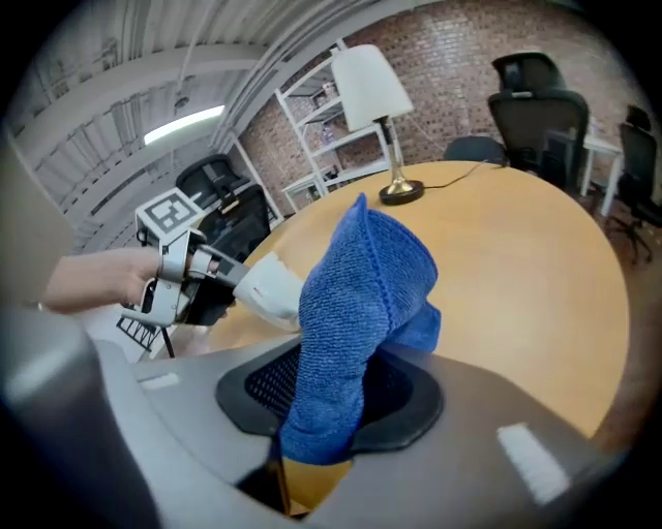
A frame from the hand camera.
From where the picture was taken, the point at (408, 169) is about 23.2 in away.
Weighing the blue cloth at (363, 296) against the point at (232, 336) for camera distance, the nearer is the blue cloth at (363, 296).
Taking the point at (359, 287) as the reference, the point at (380, 188) is farther away by 17.5 in.
